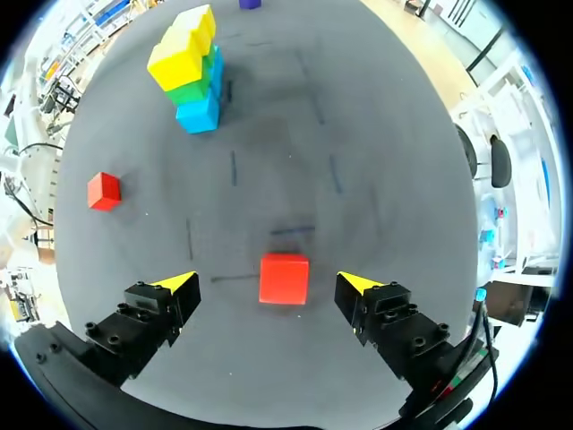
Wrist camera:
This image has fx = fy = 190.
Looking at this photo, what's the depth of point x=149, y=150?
Approximately 16cm
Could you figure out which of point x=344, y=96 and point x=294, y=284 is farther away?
Point x=344, y=96
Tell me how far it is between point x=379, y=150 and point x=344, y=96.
Approximately 7cm
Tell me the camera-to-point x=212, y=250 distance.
Approximately 15cm
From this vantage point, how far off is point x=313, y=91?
Approximately 16cm
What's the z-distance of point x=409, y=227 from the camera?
Approximately 14cm
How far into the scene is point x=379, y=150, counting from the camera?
Approximately 15cm
